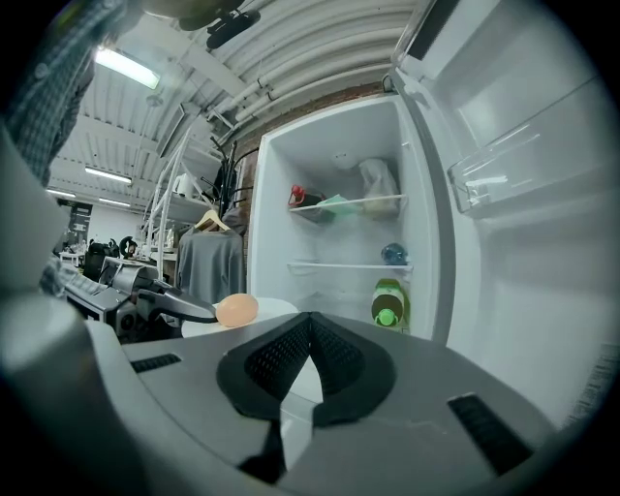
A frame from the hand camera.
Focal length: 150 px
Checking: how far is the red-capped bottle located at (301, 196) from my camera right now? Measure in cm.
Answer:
48.2 cm
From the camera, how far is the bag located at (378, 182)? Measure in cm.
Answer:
48.6 cm
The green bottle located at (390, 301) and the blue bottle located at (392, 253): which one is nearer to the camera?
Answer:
the green bottle
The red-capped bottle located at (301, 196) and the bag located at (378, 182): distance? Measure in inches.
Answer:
11.2 in
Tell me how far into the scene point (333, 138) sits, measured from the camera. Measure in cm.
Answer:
41.7 cm
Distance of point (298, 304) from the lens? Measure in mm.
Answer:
602 mm
